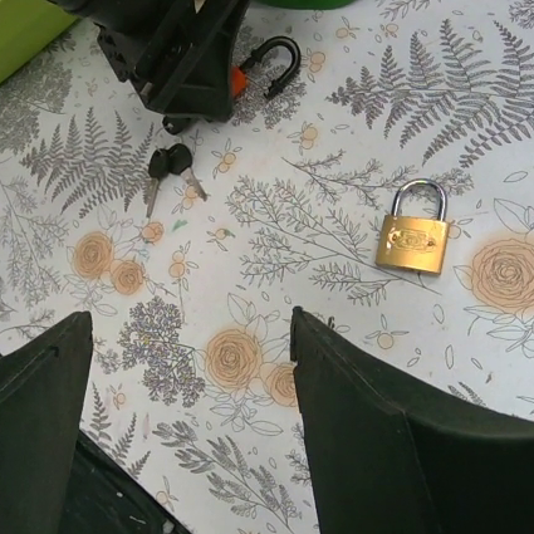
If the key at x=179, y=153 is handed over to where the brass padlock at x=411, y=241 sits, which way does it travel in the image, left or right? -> right
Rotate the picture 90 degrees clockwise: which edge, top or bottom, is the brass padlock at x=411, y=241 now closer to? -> bottom
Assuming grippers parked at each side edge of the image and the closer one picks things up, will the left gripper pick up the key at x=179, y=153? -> yes
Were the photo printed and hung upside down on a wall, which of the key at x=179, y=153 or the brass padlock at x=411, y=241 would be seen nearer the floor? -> the key
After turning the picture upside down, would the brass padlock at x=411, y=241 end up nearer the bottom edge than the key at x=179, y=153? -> no
